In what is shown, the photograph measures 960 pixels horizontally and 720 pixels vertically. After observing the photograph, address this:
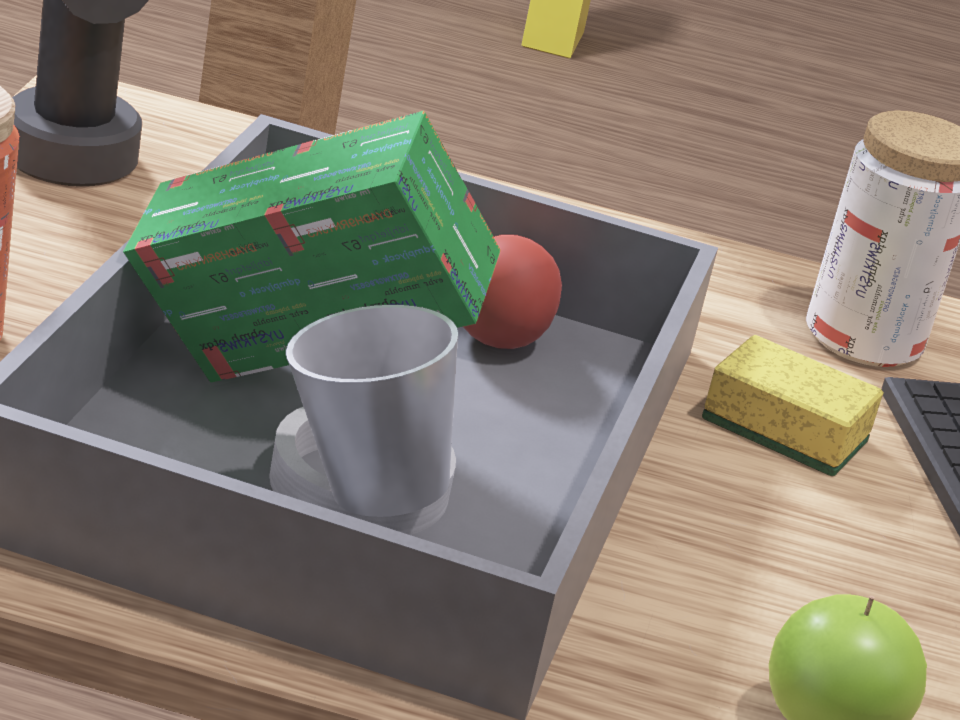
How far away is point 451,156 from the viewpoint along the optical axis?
3553 millimetres

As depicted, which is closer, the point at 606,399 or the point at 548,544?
the point at 548,544

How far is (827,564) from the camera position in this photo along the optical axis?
1.21 metres

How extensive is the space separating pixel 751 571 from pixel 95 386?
371 mm

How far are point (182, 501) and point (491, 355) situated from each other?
33.1 centimetres

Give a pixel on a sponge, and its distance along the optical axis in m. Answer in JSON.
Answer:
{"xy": [792, 404], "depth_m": 1.283}

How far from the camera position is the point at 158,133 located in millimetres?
1522

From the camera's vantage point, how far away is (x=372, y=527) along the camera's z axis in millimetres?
1028

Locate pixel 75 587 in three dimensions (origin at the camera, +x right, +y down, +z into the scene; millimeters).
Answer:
(-196, 110, 1072)

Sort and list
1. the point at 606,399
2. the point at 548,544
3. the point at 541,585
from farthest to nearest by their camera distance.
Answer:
the point at 606,399 > the point at 548,544 > the point at 541,585

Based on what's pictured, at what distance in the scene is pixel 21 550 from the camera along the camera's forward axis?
1.09m

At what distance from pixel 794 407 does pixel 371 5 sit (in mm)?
2878

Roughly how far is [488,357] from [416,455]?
0.25m

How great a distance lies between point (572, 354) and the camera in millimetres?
1352

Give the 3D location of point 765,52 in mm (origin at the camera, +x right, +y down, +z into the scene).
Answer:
(542, -584, 4209)

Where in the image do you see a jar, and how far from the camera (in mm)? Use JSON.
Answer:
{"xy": [890, 241], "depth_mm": 1367}

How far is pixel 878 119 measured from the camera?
4.525 feet

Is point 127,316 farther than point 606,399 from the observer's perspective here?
No

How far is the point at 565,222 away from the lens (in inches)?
53.61
